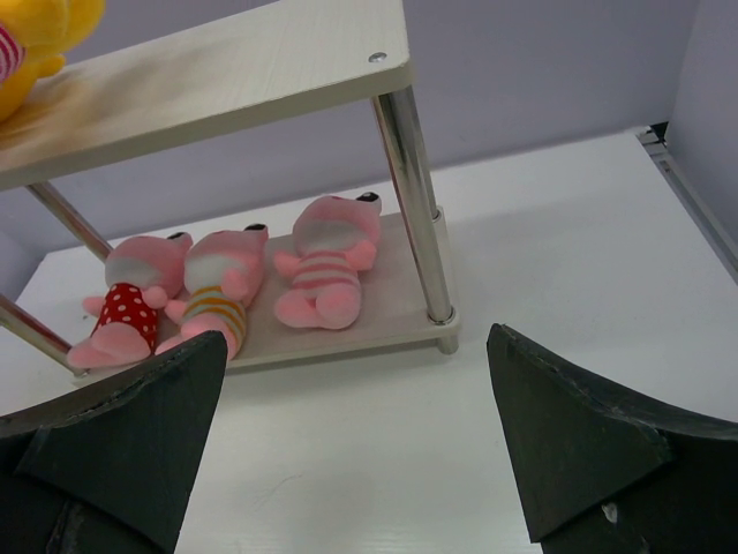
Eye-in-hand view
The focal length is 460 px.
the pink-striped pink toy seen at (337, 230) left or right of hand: left
